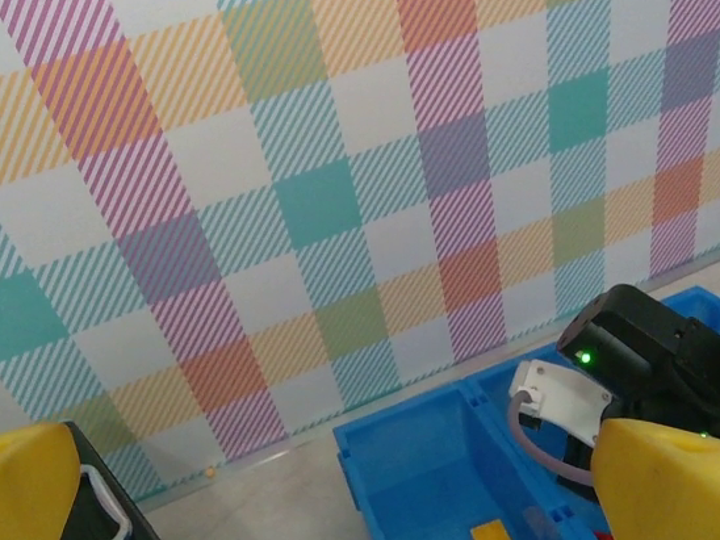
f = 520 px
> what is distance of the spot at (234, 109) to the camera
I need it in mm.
503 mm
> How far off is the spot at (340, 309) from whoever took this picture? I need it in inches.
26 in
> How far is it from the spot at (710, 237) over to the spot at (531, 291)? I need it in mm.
340 mm
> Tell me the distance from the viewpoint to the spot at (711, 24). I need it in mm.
670 mm
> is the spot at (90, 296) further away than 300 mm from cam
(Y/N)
Y
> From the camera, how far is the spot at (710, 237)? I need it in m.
0.86 m
